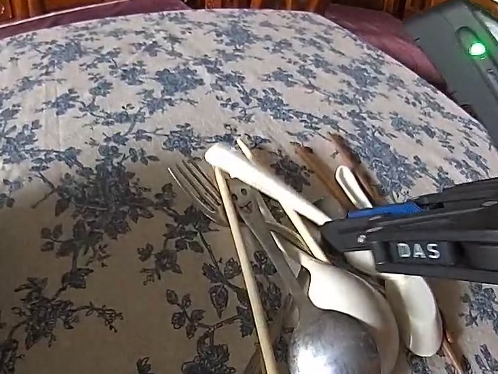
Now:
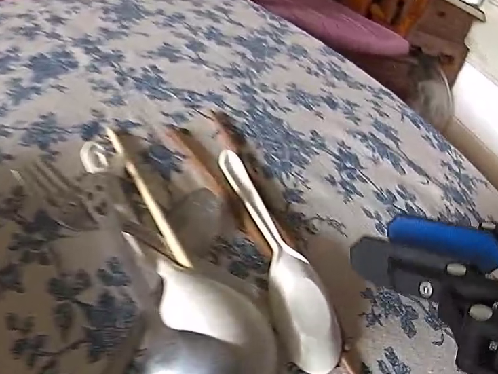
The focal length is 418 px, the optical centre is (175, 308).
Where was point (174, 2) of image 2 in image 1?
[279, 29]
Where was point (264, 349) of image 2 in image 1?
[391, 332]
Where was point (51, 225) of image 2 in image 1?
[201, 219]
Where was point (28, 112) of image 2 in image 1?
[164, 120]
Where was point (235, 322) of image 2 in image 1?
[369, 307]
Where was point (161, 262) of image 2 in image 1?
[302, 256]
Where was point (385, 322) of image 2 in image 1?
[480, 323]
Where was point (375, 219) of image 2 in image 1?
hidden
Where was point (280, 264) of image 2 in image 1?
hidden
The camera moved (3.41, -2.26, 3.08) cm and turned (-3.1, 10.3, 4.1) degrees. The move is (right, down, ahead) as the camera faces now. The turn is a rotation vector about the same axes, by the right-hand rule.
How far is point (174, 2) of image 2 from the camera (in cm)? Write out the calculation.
Same point in image 1: (279, 29)
Lens distortion: too large to triangulate
Depth by eye ≈ 46.8 cm
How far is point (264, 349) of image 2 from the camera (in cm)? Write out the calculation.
Same point in image 1: (391, 332)
Lens distortion: too large to triangulate
Depth by eye ≈ 17.4 cm
